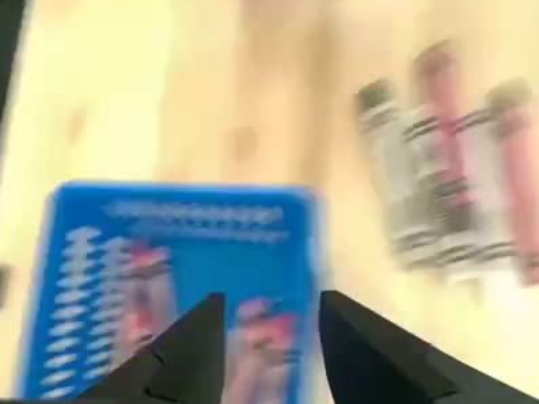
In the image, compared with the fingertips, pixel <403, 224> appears higher.
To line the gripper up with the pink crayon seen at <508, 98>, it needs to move 0.115 meters to the right.
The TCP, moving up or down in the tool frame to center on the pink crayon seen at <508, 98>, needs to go 0.042 meters up.
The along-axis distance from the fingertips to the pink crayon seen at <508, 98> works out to 0.115 meters.
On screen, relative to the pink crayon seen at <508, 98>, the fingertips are lower.
